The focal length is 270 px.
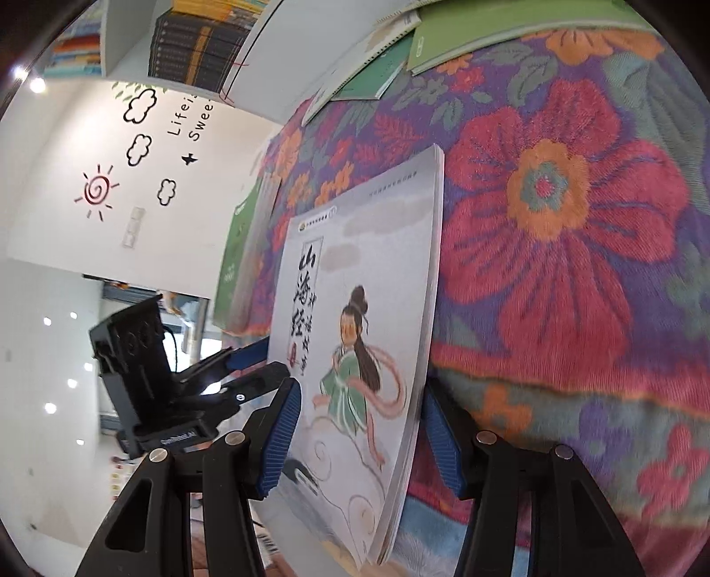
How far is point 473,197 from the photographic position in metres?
0.107

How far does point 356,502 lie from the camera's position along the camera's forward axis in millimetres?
129

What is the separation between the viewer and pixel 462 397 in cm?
9.8

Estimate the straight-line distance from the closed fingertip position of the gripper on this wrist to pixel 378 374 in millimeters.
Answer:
12

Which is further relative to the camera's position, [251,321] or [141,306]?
[251,321]

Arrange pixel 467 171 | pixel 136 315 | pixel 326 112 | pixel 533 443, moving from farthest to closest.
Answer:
pixel 326 112, pixel 136 315, pixel 467 171, pixel 533 443

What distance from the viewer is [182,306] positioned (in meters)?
1.645

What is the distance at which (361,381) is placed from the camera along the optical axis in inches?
5.57

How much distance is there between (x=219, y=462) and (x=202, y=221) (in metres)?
1.748

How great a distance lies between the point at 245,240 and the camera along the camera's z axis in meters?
0.334

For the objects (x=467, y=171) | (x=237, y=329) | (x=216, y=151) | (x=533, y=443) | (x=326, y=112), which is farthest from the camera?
(x=216, y=151)

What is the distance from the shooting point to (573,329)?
6.8 centimetres

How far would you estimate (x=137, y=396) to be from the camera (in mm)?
146

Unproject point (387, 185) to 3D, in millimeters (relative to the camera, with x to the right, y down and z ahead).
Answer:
(18, -79, 155)

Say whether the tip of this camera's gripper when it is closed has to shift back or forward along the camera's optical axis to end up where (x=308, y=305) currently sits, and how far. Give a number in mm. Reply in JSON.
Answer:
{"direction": "forward", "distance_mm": 72}

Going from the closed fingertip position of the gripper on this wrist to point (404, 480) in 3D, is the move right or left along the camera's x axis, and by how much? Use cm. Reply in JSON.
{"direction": "right", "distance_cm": 2.1}

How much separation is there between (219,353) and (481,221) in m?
0.246

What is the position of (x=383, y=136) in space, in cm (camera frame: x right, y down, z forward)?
(1.9, -13.2, 17.1)

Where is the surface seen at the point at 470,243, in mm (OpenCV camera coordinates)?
(48, -30, 106)

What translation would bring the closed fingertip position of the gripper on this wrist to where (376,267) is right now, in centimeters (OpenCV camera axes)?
(0.9, -6.2, 1.9)

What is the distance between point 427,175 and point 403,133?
0.054 m

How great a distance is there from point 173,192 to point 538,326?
1857 millimetres

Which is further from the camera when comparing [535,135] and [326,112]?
[326,112]

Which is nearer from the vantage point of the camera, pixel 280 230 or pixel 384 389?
pixel 384 389

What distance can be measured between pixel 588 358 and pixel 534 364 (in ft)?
0.066

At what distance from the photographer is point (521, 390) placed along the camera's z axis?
0.259ft

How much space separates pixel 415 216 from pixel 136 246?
5.691ft
